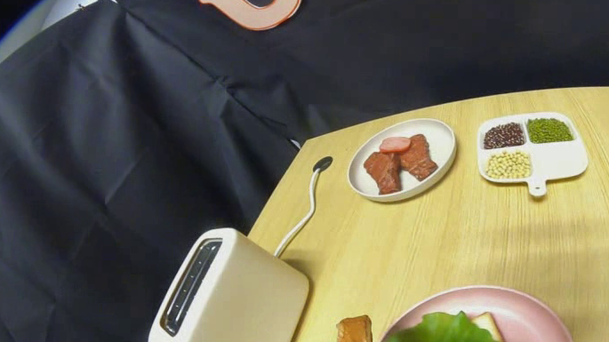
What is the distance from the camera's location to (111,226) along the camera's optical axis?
765 mm

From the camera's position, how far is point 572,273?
179mm

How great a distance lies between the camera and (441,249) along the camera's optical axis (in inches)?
12.44

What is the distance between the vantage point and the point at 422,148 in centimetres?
47.1

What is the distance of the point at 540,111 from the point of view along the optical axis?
1.245 feet

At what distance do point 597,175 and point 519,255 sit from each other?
0.172 meters

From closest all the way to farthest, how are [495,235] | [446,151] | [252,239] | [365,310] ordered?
[495,235] → [365,310] → [446,151] → [252,239]

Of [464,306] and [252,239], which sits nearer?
[464,306]

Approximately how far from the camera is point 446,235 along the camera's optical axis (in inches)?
12.83

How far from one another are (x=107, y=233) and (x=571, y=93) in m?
1.229

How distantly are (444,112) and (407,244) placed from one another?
1.181 ft

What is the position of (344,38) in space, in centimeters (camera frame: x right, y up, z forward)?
(8.2, 39.4, 66.9)

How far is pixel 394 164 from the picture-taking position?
46.8 centimetres

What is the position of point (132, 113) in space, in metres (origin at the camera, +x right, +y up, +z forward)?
(-0.596, 0.266, 0.875)

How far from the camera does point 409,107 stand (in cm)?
76.0

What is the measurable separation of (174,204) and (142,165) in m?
0.191

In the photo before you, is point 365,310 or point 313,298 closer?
point 365,310
